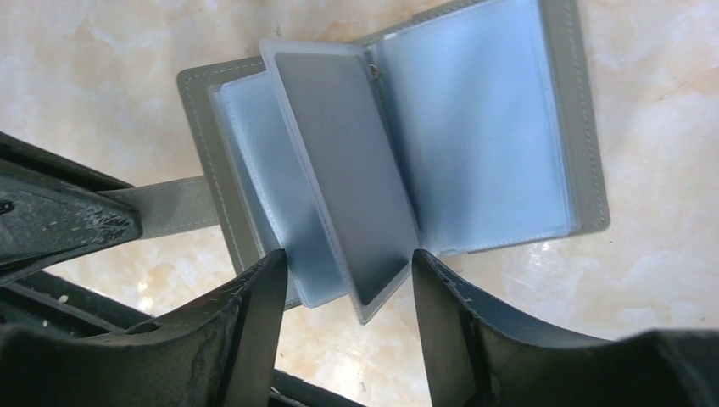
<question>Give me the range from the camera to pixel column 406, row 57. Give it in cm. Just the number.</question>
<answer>15.2</answer>
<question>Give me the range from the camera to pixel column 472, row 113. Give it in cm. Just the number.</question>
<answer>14.8</answer>
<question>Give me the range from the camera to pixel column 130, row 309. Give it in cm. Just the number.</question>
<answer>23.4</answer>
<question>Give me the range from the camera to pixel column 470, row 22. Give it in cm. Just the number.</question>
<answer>14.5</answer>
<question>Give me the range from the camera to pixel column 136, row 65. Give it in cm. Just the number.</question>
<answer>19.1</answer>
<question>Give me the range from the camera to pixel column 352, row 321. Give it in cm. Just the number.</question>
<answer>19.2</answer>
